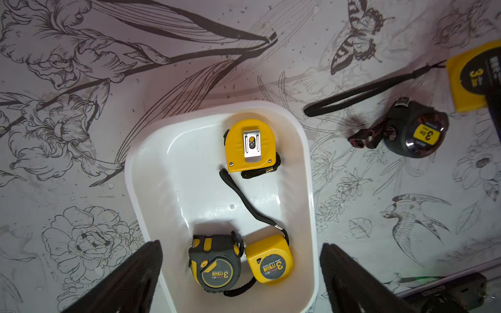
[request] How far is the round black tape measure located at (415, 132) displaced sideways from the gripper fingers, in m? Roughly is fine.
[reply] I'd say 0.20 meters right.
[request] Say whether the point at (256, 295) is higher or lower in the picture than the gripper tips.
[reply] In the picture, the point at (256, 295) appears lower than the gripper tips.
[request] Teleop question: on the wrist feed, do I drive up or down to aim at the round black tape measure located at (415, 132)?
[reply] Needs to go up.
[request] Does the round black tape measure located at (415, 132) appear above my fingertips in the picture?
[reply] Yes.
